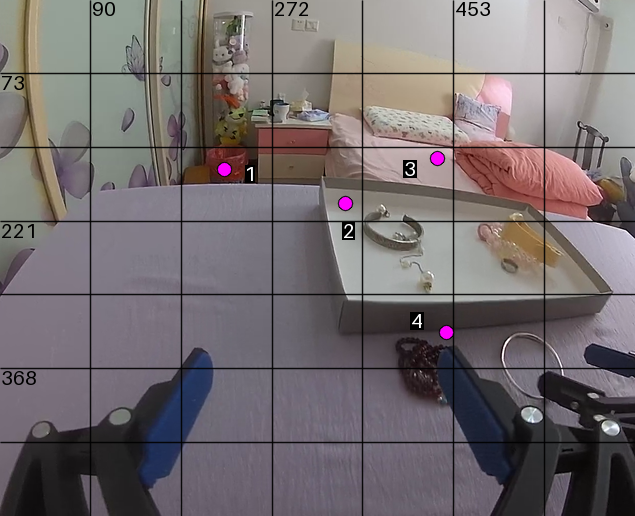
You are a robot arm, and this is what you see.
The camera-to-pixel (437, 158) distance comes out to 155.2 cm.
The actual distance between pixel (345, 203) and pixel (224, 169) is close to 156.6 cm.
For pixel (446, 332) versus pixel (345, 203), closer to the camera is pixel (446, 332).
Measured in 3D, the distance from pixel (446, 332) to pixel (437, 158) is 154.9 cm.
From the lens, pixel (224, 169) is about 175.0 cm away.
